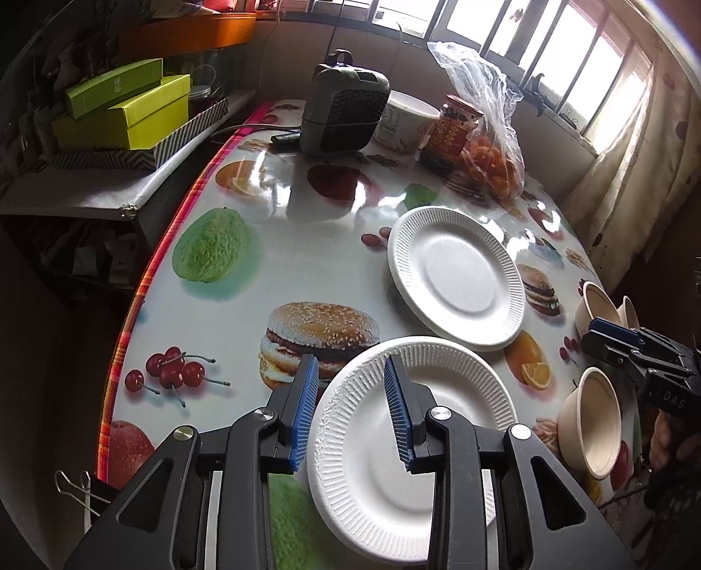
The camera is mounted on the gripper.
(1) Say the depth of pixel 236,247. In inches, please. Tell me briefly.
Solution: Approximately 9.0 inches.
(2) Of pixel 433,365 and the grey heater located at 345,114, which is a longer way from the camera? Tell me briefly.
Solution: The more distant is the grey heater located at 345,114.
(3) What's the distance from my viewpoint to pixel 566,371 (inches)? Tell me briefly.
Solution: Maybe 9.7 inches.
